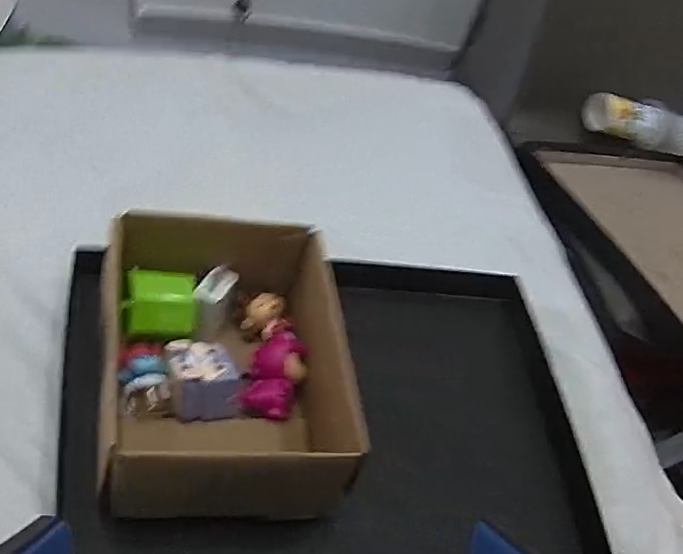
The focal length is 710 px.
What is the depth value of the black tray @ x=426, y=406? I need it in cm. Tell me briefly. The black tray @ x=426, y=406 is at a depth of 58.9 centimetres.
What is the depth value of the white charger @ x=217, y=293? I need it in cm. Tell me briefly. The white charger @ x=217, y=293 is at a depth of 53.9 centimetres.
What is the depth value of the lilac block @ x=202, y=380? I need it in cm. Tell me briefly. The lilac block @ x=202, y=380 is at a depth of 48.3 centimetres.
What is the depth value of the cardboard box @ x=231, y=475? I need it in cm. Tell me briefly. The cardboard box @ x=231, y=475 is at a depth of 41.2 centimetres.
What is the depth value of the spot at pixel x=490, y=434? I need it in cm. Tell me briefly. The spot at pixel x=490, y=434 is at a depth of 58.9 centimetres.
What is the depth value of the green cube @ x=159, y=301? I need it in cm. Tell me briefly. The green cube @ x=159, y=301 is at a depth of 51.0 centimetres.
